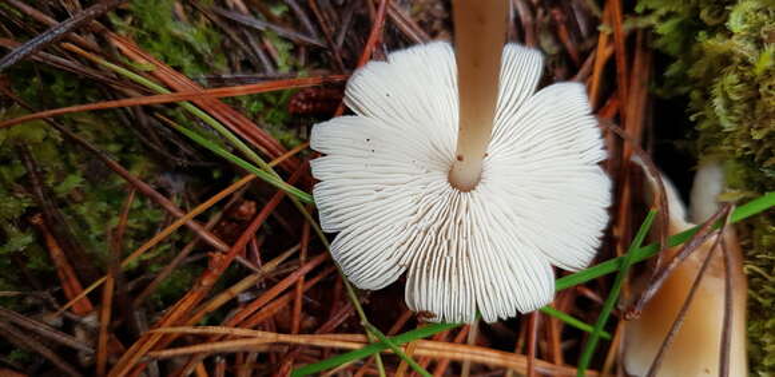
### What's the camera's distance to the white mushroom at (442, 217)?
roughly 12.5 cm

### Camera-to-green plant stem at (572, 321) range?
roughly 13.3 cm

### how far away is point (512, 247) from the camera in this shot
roughly 12.3 cm

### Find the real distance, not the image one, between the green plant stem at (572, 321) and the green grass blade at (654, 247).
roughly 1.9 cm

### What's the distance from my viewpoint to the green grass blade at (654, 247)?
roughly 12.9 cm

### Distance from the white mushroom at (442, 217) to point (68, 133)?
roughly 6.4 cm

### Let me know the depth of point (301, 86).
roughly 13.9 cm

